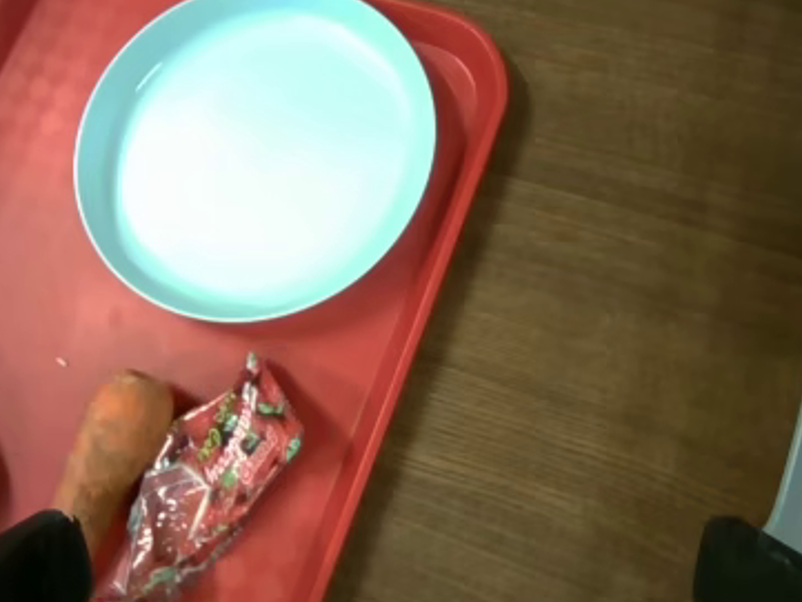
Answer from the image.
To slide the carrot to the horizontal centre of the photo, which way should it move, right or left?
=> Right
Of the left or right border of the picture, which does the carrot sit nearer to?
=> Left
With sorted(objs, key=lambda o: -o.x), would the plate at (256, 134) appear after or before a detection at the image's centre column?
=> After
